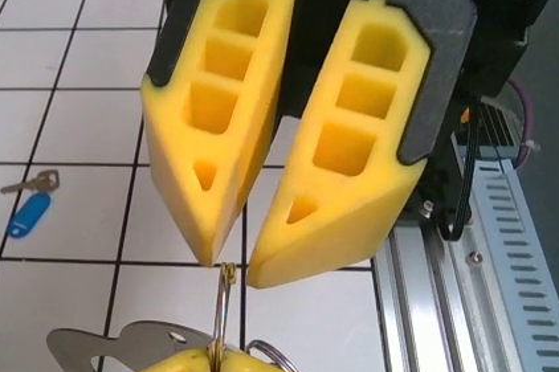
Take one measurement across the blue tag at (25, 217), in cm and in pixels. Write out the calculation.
Physical size ≈ 4.6 cm
Edge pixels: (12, 236), (44, 194)
Apparent size = sqrt((44 - 12)^2 + (236 - 194)^2) = 53 px
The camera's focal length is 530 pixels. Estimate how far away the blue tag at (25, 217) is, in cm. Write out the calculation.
Depth = focal length * physical size / apparent size = 530 * 4.6 / 53 = 46.0 cm
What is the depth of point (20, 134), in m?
0.509
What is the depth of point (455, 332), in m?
0.371
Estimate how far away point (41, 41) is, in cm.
59.3
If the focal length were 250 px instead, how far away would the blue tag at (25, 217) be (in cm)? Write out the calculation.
Depth = focal length * physical size / apparent size = 250 * 4.6 / 53 = 21.7 cm
